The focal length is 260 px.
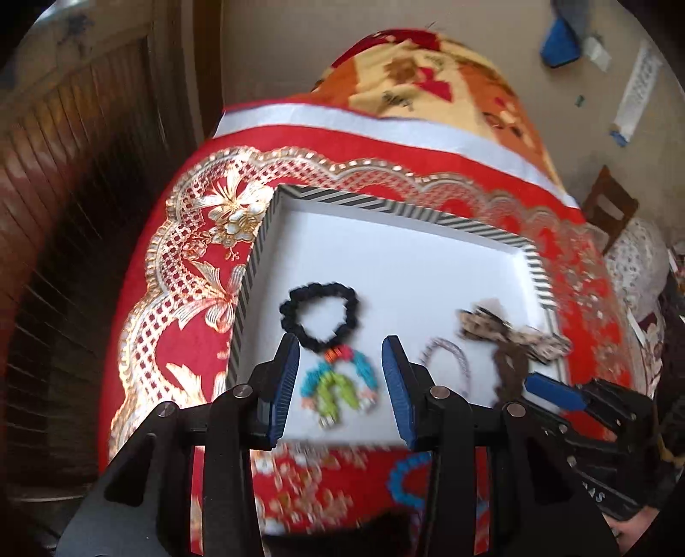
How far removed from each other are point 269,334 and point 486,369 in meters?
0.206

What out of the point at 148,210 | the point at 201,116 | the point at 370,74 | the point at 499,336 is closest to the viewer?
the point at 499,336

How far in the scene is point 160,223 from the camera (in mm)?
239

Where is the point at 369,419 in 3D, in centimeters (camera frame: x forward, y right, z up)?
(18.5, 2.4, -10.8)

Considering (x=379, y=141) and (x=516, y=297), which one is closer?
(x=516, y=297)

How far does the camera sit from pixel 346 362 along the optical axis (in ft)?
0.664

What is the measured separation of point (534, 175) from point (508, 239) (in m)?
0.201

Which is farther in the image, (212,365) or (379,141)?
(379,141)

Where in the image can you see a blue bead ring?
(407,480)

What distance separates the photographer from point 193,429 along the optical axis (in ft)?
0.213

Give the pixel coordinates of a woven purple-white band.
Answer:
[450, 360]

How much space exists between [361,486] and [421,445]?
0.464ft

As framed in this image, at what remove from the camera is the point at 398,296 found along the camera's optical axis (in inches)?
9.66

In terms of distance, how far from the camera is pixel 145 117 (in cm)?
29.8

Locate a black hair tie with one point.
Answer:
[319,315]

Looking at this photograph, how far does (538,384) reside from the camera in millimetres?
149

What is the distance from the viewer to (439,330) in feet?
0.768

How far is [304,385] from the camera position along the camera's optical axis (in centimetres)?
18.3

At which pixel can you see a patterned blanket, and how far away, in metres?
[433,82], 0.340 metres

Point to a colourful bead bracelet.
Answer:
(341, 386)

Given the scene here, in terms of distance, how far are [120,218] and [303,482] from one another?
437mm

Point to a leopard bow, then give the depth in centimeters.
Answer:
(514,339), 22.3 centimeters

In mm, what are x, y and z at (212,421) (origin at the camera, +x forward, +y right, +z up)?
(62, -37, -41)
